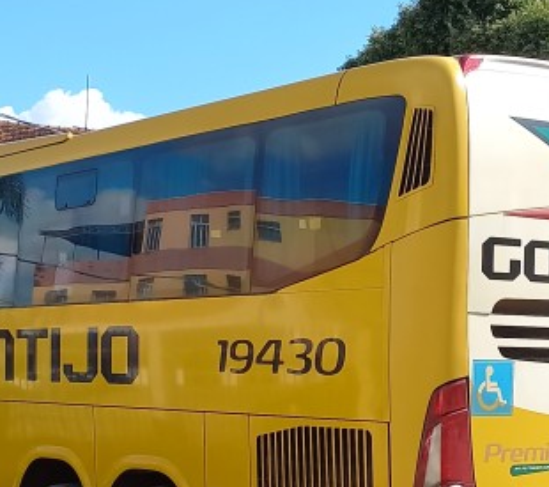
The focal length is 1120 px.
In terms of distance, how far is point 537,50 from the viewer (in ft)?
58.2

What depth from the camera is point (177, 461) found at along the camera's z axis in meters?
6.96

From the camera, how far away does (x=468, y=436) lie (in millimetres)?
5660

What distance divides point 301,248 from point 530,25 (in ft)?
41.3

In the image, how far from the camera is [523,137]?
20.1ft

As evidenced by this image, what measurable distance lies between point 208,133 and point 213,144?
95mm

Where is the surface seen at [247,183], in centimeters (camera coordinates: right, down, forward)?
(-17, -36, 687)

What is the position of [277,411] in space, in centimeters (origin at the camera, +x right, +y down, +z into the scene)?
(2, 96, 635)

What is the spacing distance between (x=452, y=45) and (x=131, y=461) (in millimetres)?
13771

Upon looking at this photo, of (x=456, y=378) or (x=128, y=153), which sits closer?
(x=456, y=378)

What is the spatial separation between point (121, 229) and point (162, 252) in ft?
1.55

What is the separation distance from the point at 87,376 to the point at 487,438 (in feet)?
10.2

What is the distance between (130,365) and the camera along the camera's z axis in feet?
24.2

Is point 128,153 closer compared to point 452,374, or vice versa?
point 452,374

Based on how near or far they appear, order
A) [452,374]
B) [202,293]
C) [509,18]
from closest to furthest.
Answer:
1. [452,374]
2. [202,293]
3. [509,18]

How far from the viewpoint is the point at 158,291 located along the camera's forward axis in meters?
7.27

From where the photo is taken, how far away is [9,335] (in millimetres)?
8436

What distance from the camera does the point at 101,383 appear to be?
24.8 ft

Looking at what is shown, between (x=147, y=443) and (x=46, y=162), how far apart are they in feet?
7.98

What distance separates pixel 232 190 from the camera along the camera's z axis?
22.8 ft

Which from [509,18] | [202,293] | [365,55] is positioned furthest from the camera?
[365,55]

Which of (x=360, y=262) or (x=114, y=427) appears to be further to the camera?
(x=114, y=427)

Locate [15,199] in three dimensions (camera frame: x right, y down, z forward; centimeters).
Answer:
(-201, -35, 861)
